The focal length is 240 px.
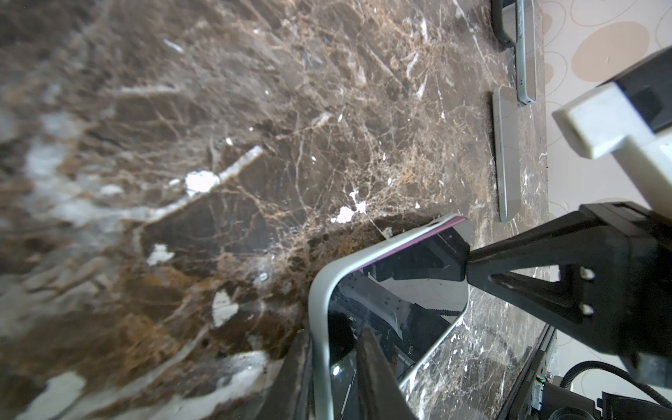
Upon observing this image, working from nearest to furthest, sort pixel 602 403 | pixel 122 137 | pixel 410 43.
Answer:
1. pixel 122 137
2. pixel 410 43
3. pixel 602 403

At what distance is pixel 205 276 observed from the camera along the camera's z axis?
0.075 m

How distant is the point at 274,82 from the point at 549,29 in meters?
0.789

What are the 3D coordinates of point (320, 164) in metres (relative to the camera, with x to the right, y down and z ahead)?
(-0.006, -0.019, 0.106)

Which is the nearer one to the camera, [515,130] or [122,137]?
[122,137]

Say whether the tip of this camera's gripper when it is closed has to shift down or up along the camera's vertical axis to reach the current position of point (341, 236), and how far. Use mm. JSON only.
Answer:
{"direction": "up", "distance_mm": 39}

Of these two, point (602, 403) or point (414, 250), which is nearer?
point (414, 250)

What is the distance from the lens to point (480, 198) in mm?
237

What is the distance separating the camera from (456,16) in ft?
0.681

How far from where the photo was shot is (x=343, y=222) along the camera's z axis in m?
0.115

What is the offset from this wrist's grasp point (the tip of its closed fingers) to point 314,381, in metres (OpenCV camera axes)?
(-0.007, 0.011, -0.003)

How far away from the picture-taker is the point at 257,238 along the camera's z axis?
0.284ft

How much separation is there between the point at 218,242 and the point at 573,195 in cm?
73.3

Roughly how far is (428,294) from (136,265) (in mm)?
141

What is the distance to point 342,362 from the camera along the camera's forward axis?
0.311 feet

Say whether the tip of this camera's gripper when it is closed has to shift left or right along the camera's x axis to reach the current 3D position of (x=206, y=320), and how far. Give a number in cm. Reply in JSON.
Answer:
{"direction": "left", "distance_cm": 4.0}

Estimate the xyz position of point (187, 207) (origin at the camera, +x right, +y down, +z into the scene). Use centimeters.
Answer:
(-4.5, -0.1, 7.2)

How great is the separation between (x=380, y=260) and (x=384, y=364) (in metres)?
0.043

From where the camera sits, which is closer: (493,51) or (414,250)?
(414,250)

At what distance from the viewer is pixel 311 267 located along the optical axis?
102 millimetres

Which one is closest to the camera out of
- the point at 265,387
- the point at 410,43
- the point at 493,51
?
the point at 265,387

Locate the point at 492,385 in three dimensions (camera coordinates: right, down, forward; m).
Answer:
(0.172, 0.178, 0.255)

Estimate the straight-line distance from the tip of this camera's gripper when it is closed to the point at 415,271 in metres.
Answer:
0.064

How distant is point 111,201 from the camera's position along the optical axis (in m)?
0.061

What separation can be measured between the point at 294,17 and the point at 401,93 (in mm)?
78

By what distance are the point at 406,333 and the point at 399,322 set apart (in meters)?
0.010

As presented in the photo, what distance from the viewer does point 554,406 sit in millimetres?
309
